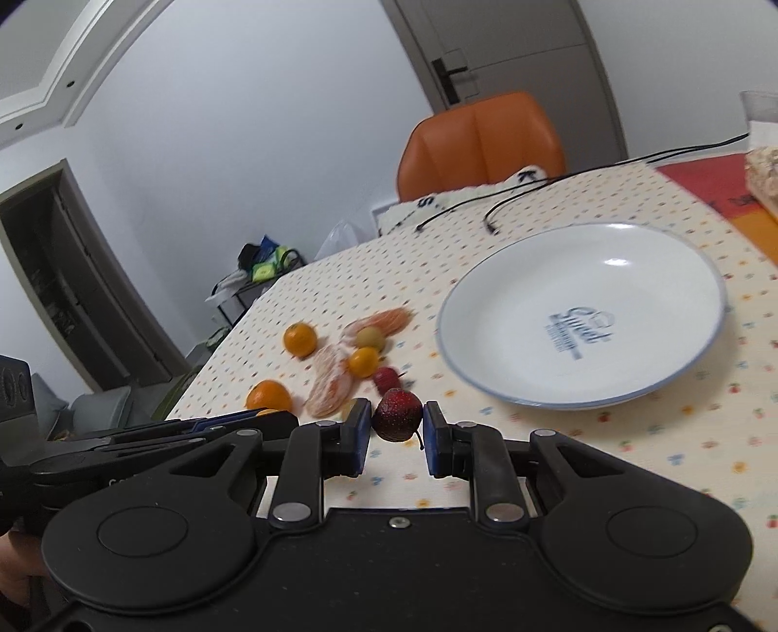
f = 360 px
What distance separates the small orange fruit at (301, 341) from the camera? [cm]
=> 37.3 cm
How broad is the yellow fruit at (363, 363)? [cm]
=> 2.6 cm
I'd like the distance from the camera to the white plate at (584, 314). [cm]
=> 24.8 cm
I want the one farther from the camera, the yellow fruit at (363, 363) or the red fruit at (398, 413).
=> the yellow fruit
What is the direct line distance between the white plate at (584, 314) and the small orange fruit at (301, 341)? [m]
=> 0.275 m
